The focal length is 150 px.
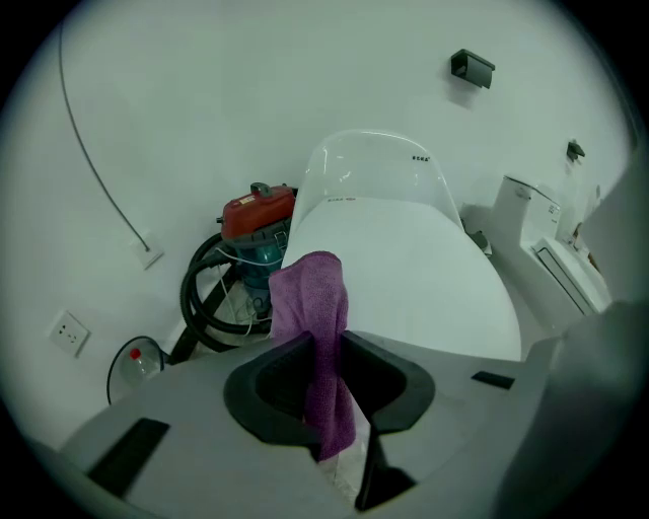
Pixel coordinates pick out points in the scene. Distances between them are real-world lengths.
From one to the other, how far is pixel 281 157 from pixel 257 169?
0.155 m

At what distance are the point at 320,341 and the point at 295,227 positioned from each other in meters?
0.247

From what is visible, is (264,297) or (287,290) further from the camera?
(264,297)

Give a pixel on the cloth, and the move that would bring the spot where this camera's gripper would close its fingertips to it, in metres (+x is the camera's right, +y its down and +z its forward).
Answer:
(315,294), offset (-0.013, -0.029, -0.005)

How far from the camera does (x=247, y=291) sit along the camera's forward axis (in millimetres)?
612

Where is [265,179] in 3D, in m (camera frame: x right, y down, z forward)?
(-0.314, -0.428, 0.743)

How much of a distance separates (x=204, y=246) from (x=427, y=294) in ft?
2.509

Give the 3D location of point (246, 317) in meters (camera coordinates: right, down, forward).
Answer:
(-0.340, 0.261, 0.617)

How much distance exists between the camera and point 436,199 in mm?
349

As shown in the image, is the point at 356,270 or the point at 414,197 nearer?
the point at 356,270

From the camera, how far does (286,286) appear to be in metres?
0.121

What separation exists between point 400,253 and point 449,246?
116mm

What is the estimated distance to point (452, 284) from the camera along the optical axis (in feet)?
0.607

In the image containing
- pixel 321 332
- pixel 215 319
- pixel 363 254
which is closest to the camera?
pixel 321 332

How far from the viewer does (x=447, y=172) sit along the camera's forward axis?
0.580 metres

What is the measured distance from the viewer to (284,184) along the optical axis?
73.6cm

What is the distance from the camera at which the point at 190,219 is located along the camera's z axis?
1.726 feet

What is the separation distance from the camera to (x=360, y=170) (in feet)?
1.172
